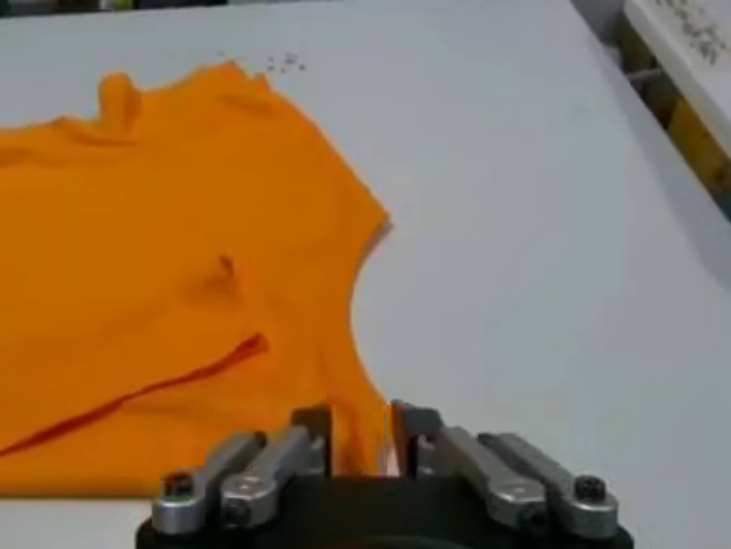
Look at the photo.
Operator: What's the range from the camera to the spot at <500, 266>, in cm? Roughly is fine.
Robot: Measured from the camera, the spot at <500, 266> is 36 cm away.
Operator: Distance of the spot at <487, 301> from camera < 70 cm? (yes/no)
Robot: Yes.
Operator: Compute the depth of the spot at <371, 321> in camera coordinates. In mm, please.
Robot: In this image, the depth of the spot at <371, 321> is roughly 327 mm.
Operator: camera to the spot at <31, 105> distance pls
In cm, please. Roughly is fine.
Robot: Looking through the camera, the spot at <31, 105> is about 52 cm away.
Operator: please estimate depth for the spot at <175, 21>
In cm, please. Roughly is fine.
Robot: The spot at <175, 21> lies at roughly 65 cm from the camera.
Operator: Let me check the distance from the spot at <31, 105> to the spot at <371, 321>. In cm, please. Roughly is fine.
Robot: Going straight from the spot at <31, 105> to the spot at <371, 321> covers 39 cm.
